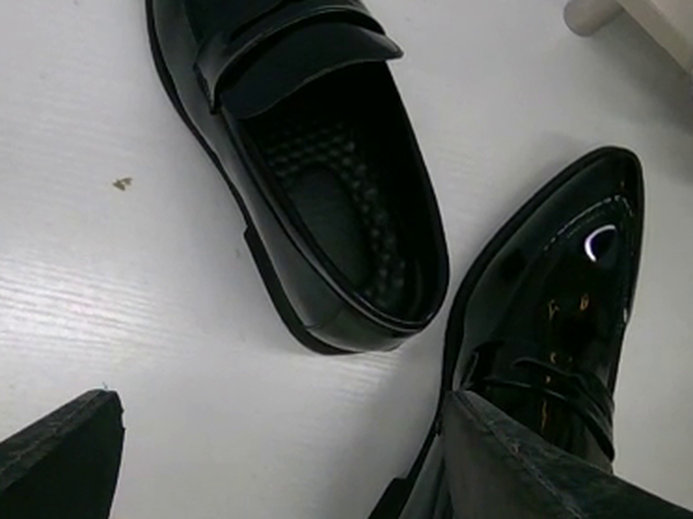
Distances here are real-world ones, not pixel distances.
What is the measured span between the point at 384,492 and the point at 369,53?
22.8 cm

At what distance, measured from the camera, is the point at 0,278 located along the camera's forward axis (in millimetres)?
356

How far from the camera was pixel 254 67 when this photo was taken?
328 millimetres

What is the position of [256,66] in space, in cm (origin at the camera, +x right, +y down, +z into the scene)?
(-4.0, -8.5, 32.8)

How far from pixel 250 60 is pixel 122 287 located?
0.13 m

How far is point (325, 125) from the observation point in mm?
381

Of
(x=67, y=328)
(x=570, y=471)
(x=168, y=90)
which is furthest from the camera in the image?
(x=168, y=90)

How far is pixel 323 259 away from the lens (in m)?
0.32

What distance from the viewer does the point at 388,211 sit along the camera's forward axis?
1.200 feet

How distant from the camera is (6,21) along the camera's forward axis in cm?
37.5

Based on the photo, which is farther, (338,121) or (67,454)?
(338,121)

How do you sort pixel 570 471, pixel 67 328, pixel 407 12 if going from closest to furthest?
pixel 570 471, pixel 67 328, pixel 407 12

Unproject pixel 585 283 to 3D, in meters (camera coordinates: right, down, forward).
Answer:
(0.124, 0.013, 0.386)

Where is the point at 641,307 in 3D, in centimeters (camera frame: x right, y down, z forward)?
(18.0, 3.0, 45.2)

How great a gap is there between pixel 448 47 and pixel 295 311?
191mm

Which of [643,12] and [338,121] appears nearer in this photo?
[338,121]

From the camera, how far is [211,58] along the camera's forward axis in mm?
340

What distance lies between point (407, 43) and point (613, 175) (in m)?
0.14

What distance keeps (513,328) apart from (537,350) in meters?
0.02

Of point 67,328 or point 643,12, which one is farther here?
point 643,12

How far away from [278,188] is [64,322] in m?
0.14

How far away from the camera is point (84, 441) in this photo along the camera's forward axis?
11.7 cm

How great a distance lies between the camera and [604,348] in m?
0.39
